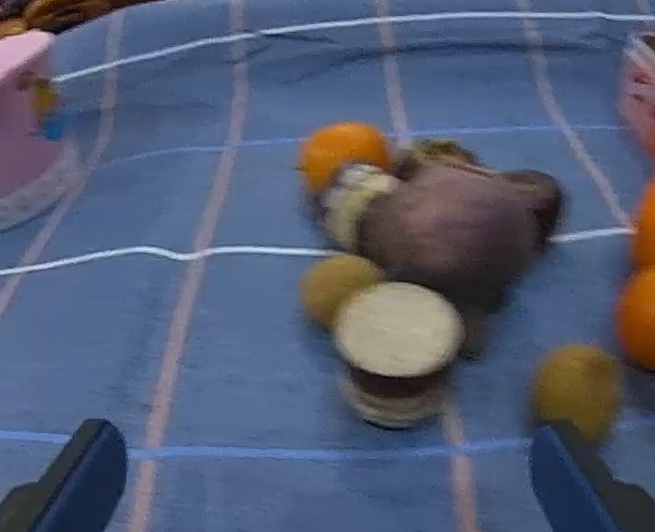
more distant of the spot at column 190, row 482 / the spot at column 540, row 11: spot at column 540, row 11
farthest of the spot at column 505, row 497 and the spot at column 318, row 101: spot at column 318, row 101
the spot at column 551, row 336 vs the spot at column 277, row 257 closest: spot at column 551, row 336
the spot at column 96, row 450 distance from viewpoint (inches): 3.8
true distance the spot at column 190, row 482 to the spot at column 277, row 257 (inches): 3.9
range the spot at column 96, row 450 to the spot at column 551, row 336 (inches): 5.7
